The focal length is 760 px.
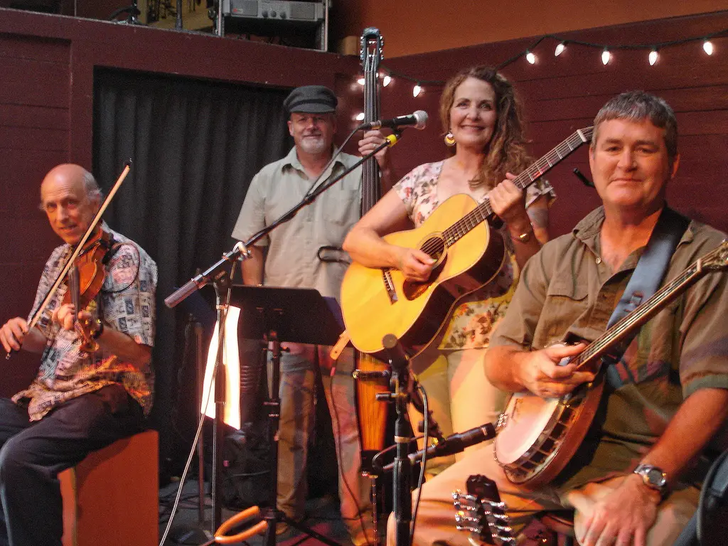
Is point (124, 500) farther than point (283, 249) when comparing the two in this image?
No

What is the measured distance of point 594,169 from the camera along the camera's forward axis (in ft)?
6.86

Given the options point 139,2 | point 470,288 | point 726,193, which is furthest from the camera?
point 139,2

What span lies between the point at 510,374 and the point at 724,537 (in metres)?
0.71

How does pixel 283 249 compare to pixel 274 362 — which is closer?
pixel 274 362

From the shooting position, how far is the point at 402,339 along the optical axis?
2863 mm

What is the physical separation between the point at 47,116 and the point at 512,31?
8.83 ft

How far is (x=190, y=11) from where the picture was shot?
5176 millimetres

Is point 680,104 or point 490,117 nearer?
point 490,117

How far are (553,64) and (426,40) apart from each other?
3.17 ft

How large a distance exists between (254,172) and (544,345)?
3137 millimetres

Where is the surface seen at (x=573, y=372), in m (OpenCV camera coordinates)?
(0.51, 0.24, 1.83)

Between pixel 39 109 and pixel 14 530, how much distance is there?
241 centimetres

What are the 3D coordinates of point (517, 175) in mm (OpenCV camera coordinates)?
(571, -364, 2824)

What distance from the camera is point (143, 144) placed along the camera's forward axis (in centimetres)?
460

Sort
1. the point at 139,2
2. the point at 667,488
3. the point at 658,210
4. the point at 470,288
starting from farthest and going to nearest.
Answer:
the point at 139,2 > the point at 470,288 > the point at 658,210 > the point at 667,488

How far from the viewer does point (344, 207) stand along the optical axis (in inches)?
155

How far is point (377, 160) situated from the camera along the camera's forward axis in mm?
3541

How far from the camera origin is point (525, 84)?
415 cm

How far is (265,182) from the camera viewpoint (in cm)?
404

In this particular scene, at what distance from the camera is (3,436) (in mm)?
3230

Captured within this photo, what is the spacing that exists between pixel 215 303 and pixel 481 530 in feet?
5.82

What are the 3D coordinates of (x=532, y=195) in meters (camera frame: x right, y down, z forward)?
(0.64, -0.29, 2.87)
